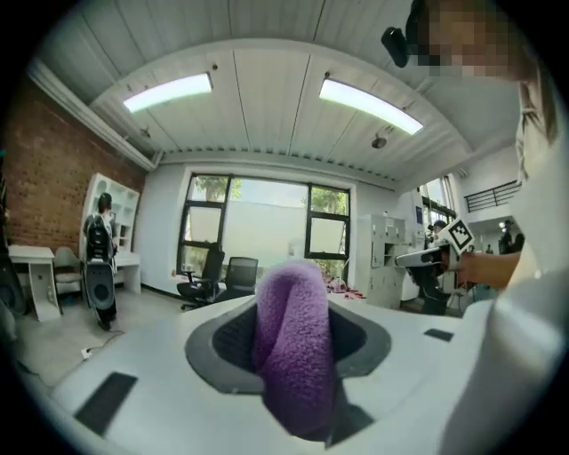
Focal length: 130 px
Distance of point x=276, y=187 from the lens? About 276cm.
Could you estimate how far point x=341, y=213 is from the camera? About 281cm.
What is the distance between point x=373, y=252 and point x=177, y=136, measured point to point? About 399cm.
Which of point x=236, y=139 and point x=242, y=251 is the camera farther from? Point x=242, y=251.
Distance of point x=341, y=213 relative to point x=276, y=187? About 154cm.
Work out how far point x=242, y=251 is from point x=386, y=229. About 269cm.
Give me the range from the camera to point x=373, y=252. About 196cm.
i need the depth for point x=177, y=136 About 173cm.
